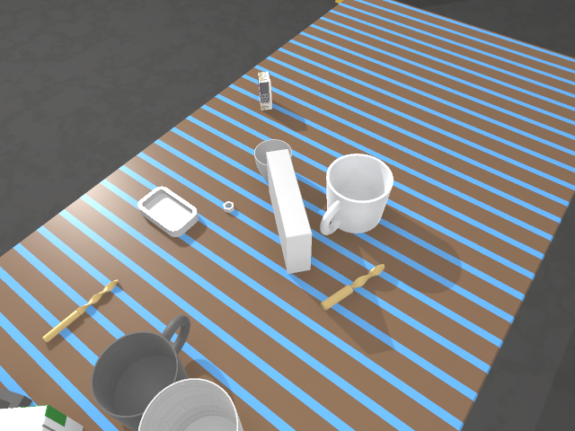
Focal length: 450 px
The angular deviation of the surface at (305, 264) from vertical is 0 degrees.
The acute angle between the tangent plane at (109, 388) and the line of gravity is 1 degree.
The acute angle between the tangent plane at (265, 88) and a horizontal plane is 90 degrees.
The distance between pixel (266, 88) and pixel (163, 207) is 242 millimeters.
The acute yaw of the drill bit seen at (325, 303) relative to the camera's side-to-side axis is 35 degrees.
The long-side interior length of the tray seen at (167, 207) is 65 millimeters.
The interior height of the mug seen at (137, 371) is 56 millimeters.
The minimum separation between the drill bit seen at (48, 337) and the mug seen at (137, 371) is 90 millimeters.
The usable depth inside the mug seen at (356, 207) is 62 millimeters.
